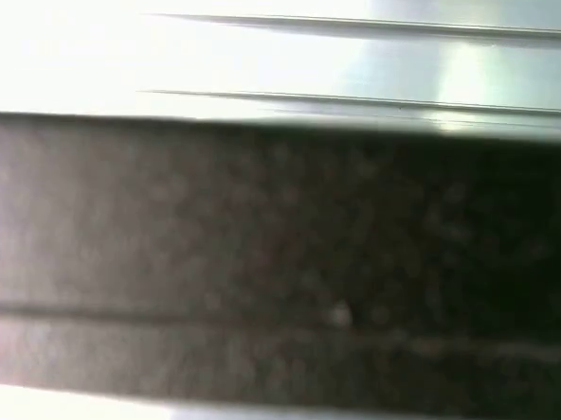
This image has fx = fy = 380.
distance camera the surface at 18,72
approx. 0.188 m

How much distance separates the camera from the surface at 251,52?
approx. 0.181 m

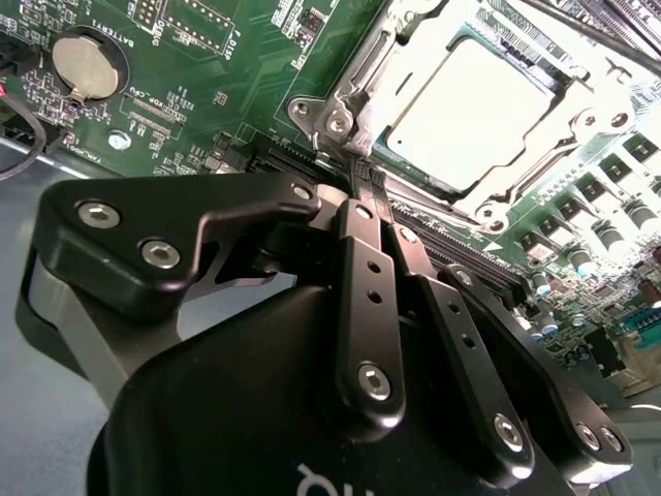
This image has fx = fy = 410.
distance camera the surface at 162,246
approx. 0.075 m

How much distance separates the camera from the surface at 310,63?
approx. 0.132 m

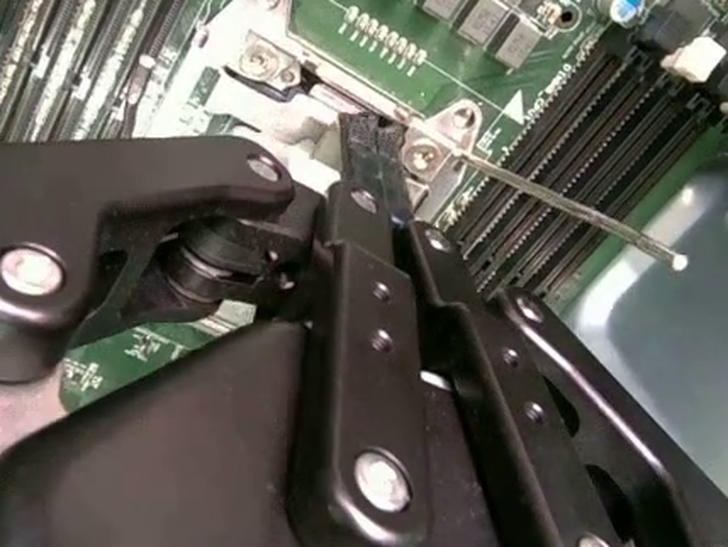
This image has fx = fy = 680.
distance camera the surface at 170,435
approx. 0.067 m

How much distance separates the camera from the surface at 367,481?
approx. 0.066 m

